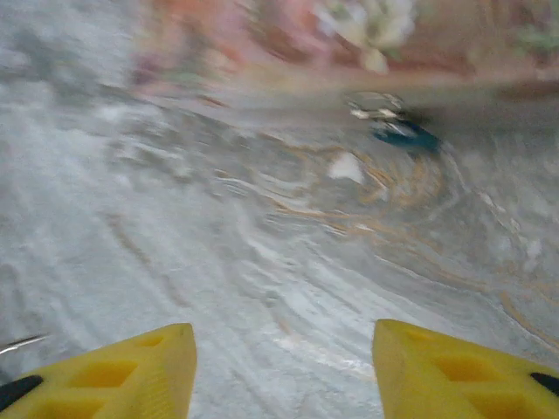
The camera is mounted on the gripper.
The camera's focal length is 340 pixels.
**Question:** Estimate the real-world distance between the spot at pixel (355, 174) and the spot at pixel (243, 136). Give it in centimetres. Digits only.
**Answer:** 8.6

**Question:** How far does the camera sit from the spot at pixel (104, 209) (centimetres)? Digits only.
**Answer:** 31.3

**Question:** Checking: how far is the spot at pixel (208, 133) from my camera right now (centimetres)? Digits only.
**Answer:** 25.7

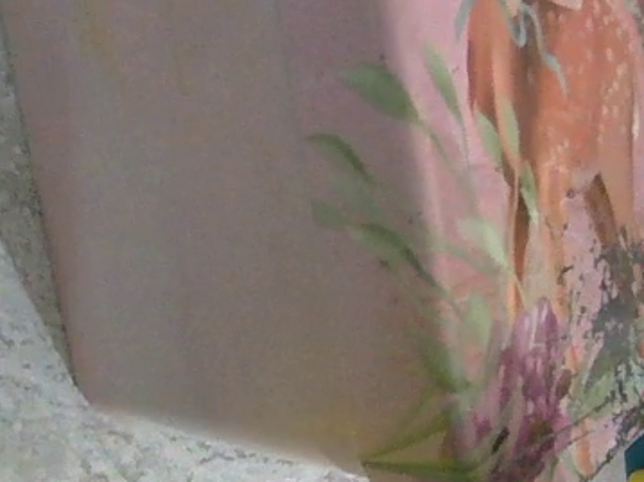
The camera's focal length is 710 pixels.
**Question:** Estimate the real-world distance between the spot at pixel (415, 411) and the spot at pixel (635, 327). Give it in centimetres. Digits only.
**Answer:** 4.1

**Question:** How far does the camera sit from the spot at pixel (451, 391) (centimetres)? Digits only.
**Answer:** 7.0

**Question:** Checking: how far is the spot at pixel (252, 104) from my camera right now (centimetres)? Digits only.
**Answer:** 8.2

